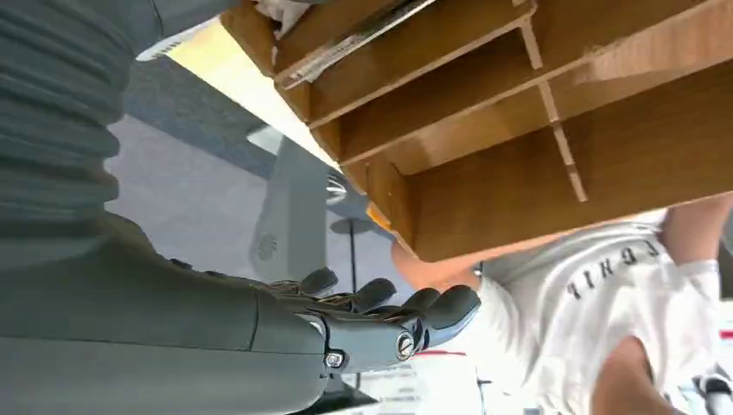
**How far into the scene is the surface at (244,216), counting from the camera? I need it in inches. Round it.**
94 inches

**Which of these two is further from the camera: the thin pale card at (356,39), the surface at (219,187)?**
the surface at (219,187)

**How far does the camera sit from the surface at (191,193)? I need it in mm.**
2040 millimeters

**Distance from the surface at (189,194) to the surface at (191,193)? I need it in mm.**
37 millimeters

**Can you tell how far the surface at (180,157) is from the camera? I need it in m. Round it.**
1.71 meters

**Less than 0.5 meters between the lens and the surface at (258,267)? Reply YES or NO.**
NO

